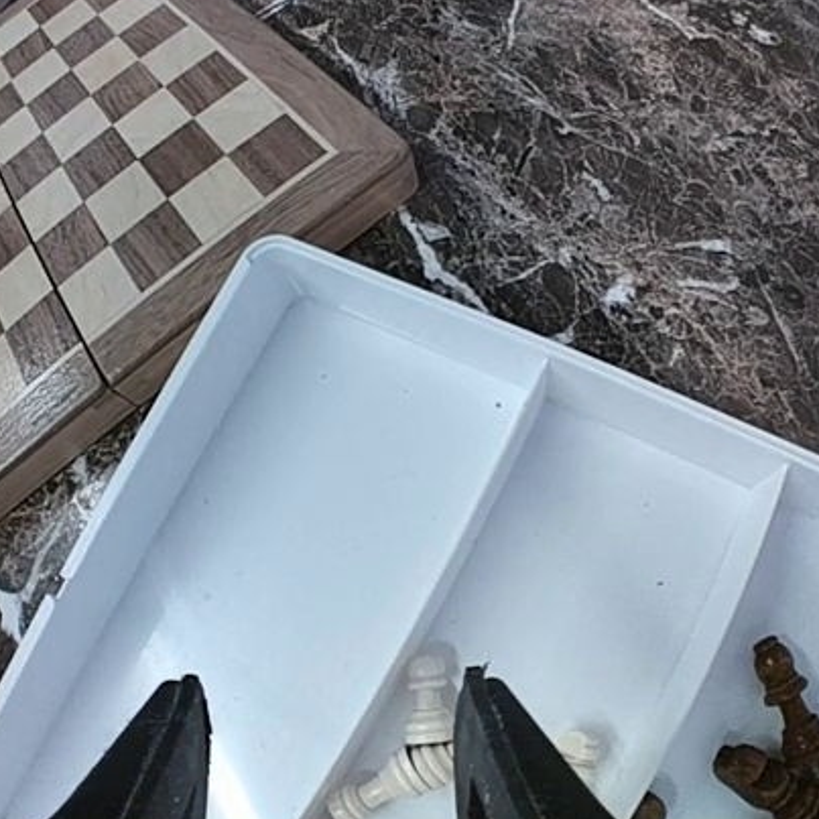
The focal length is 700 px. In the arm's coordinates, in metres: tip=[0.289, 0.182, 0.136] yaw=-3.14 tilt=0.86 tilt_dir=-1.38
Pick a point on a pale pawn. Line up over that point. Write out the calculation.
Pale pawn: at (431, 724)
Where the gripper would land: (416, 671)
Gap right in the image ≈ 0.005 m
Gap up in the image ≈ -0.016 m
Image right, in the arm's axes = (cos(yaw), sin(yaw)) = (cos(-3.14), sin(-3.14)) = (-1.000, -0.002)
Image up, in the arm's axes = (-sin(yaw), cos(yaw)) = (0.002, -1.000)
Move = gap right * image right + gap up * image up = 0.005 * (-1.000, -0.002) + (-0.016) * (0.002, -1.000) = (-0.005, 0.016) m
Target = tip + move = (0.289, 0.182) + (-0.005, 0.016) = (0.284, 0.198) m
Distance to move = sqrt((-0.005)^2 + 0.016^2) = 0.017 m
Lined up already (within 0.02 m)? 0.017 < 0.02, so yes
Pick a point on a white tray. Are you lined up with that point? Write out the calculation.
White tray: at (372, 474)
Where the gripper would land: (416, 671)
Gap right in the image ≈ -0.013 m
Gap up in the image ≈ 0.066 m
Image right, in the arm's axes = (cos(yaw), sin(yaw)) = (cos(-3.14), sin(-3.14)) = (-1.000, -0.002)
Image up, in the arm's axes = (-sin(yaw), cos(yaw)) = (0.002, -1.000)
Move = gap right * image right + gap up * image up = -0.013 * (-1.000, -0.002) + 0.066 * (0.002, -1.000) = (0.013, -0.066) m
Target = tip + move = (0.289, 0.182) + (0.013, -0.066) = (0.302, 0.116) m
Distance to move = sqrt(0.013^2 + (-0.066)^2) = 0.067 m
Lined up (within 0.02 m)? 0.067 >= 0.02, so no
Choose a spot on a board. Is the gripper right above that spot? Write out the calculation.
Board: at (78, 173)
Where the gripper would land: (416, 671)
Gap right in the image ≈ -0.138 m
Gap up in the image ≈ 0.201 m
Image right, in the arm's axes = (cos(yaw), sin(yaw)) = (cos(-3.14), sin(-3.14)) = (-1.000, -0.002)
Image up, in the arm's axes = (-sin(yaw), cos(yaw)) = (0.002, -1.000)
Move = gap right * image right + gap up * image up = -0.138 * (-1.000, -0.002) + 0.201 * (0.002, -1.000) = (0.138, -0.201) m
Target = tip + move = (0.289, 0.182) + (0.138, -0.201) = (0.427, -0.019) m
Distance to move = sqrt(0.138^2 + (-0.201)^2) = 0.244 m
Lined up (within 0.02 m)? 0.244 >= 0.02, so no
